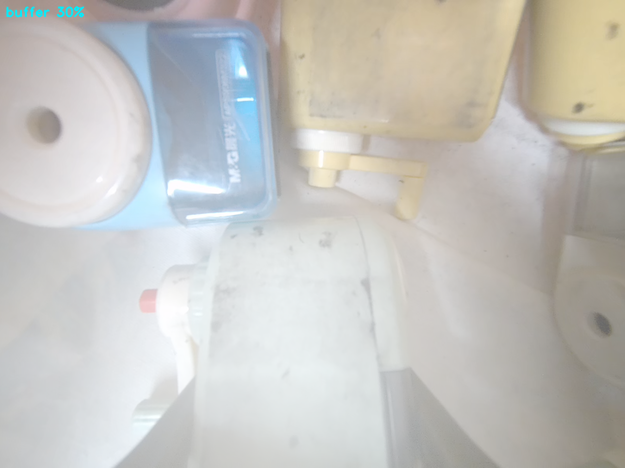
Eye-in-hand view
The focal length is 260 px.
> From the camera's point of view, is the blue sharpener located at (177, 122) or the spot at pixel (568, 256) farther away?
the spot at pixel (568, 256)
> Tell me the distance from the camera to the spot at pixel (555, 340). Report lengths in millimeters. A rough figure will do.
roughly 127 mm
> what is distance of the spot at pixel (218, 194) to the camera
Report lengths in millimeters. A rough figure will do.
roughly 77 mm
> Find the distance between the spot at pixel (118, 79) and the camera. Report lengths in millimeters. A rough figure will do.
roughly 64 mm
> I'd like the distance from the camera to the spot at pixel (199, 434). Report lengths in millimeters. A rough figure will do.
roughly 63 mm
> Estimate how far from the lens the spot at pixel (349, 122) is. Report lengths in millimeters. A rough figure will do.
roughly 101 mm
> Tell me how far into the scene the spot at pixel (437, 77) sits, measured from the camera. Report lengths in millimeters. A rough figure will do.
roughly 88 mm
